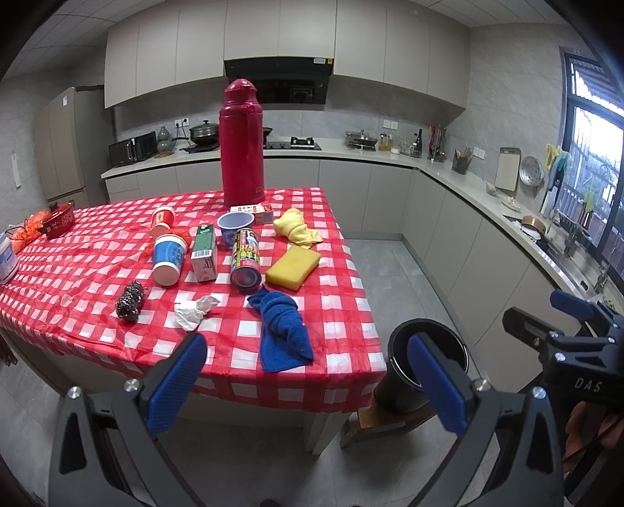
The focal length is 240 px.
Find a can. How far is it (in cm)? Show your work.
Location: (245, 259)
Edge pixels: (232, 260), (259, 260)
Size in pixels = 259 − 232 = 27 px
Physical size ≈ 4.6 cm
Distance = focal length × physical size / size in pixels = 240 × 4.6 / 27 = 40.9 cm
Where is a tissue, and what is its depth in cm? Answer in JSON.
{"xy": [193, 312], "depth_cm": 32.3}
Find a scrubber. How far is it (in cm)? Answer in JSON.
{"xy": [130, 301], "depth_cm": 31.1}
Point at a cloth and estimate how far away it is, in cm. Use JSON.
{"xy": [284, 327], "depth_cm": 30.2}
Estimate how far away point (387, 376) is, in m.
0.554
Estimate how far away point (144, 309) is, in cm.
34.6
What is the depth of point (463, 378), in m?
0.069
